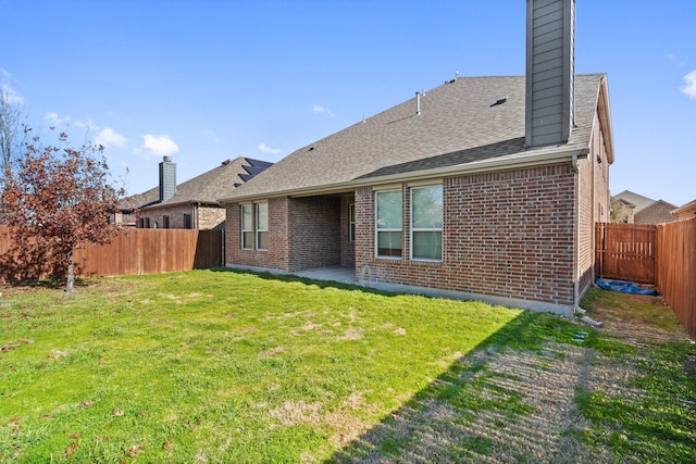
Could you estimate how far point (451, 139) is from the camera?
8.80m

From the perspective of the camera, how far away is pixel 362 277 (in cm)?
930

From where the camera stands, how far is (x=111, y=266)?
12586mm

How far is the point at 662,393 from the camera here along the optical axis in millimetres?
3248

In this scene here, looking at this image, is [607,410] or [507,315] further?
[507,315]

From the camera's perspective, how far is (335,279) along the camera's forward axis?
10086mm

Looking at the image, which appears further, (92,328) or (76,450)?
(92,328)

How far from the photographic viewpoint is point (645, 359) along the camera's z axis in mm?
4121

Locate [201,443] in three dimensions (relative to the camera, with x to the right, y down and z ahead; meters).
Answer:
(-1.14, 1.65, 2.51)

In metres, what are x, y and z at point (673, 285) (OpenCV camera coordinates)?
(6.49, 1.06, 6.41)

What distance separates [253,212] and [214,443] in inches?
440

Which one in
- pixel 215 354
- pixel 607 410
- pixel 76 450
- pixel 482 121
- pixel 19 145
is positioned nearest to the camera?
pixel 76 450

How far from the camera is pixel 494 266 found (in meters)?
6.79

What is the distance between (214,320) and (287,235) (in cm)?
566

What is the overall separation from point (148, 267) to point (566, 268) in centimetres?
1449

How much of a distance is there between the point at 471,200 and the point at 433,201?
3.27 ft

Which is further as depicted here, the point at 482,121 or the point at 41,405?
the point at 482,121

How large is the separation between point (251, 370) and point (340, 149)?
10.3m

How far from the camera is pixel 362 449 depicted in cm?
245

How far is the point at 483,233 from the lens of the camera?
692 centimetres

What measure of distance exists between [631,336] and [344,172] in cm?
784

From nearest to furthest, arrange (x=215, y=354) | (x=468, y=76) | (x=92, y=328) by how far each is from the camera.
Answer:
(x=215, y=354), (x=92, y=328), (x=468, y=76)

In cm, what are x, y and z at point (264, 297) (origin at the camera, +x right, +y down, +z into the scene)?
(-204, 160, 790)
